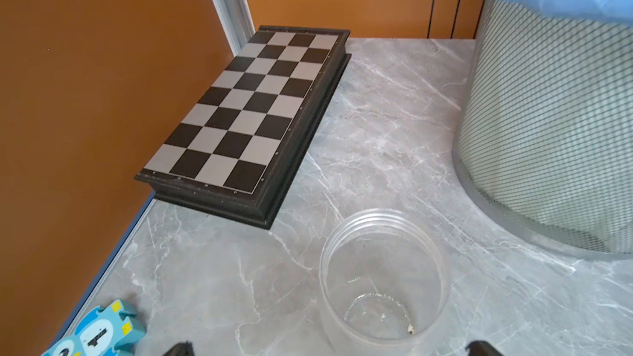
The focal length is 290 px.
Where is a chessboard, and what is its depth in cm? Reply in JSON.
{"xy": [223, 166], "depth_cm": 31.1}
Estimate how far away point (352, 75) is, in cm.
44.0
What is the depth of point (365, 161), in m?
0.343
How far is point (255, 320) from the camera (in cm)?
25.5
